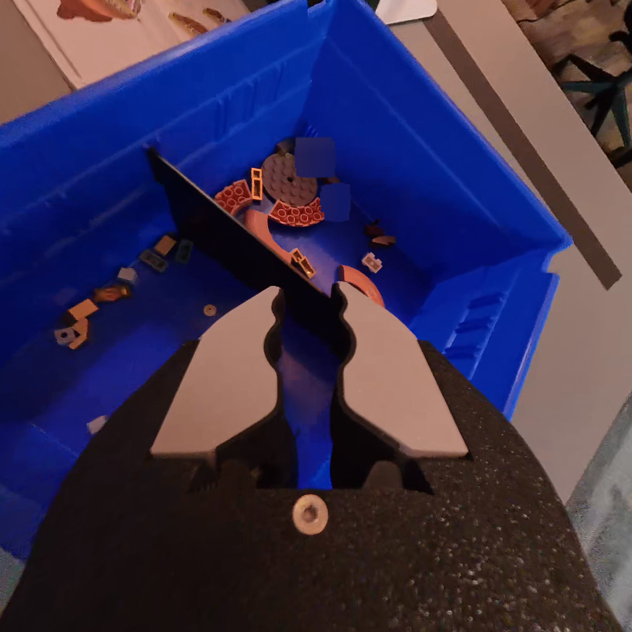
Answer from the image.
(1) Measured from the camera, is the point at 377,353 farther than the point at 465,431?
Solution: Yes
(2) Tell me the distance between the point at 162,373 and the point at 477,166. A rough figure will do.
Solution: The distance separating the point at 162,373 and the point at 477,166 is roughly 8 inches.
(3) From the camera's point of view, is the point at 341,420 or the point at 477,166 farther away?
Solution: Given the point at 477,166 and the point at 341,420, the farther one from the lens is the point at 477,166.
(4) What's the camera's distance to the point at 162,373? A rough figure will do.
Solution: Relative to the camera, the point at 162,373 sits at a depth of 3 inches.
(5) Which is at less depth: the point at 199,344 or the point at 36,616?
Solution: Comparing the point at 199,344 with the point at 36,616, the nearer to the camera is the point at 36,616.
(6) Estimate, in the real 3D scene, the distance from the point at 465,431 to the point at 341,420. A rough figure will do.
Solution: Between the point at 465,431 and the point at 341,420, the distance is 1 inch.
